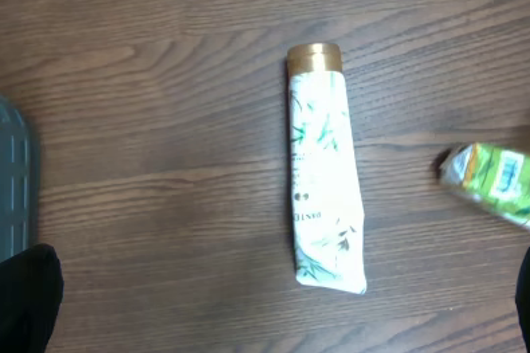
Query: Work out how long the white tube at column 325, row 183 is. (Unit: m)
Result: about 0.202 meters
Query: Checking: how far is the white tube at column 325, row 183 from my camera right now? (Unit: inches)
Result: about 14.0 inches
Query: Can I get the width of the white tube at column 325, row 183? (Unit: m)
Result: about 0.053 meters
